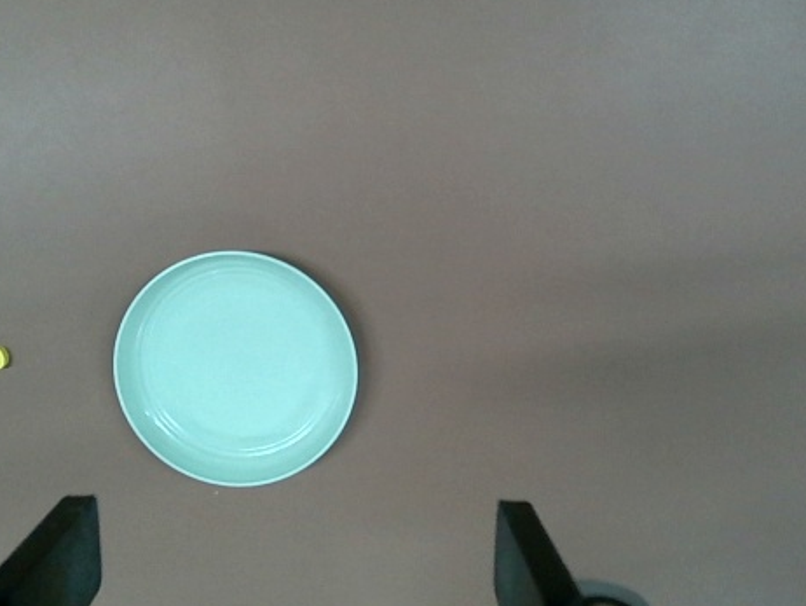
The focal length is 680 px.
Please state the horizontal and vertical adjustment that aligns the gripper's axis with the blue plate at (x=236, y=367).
79 millimetres left / 69 millimetres down
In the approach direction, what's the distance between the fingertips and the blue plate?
Approximately 400 millimetres
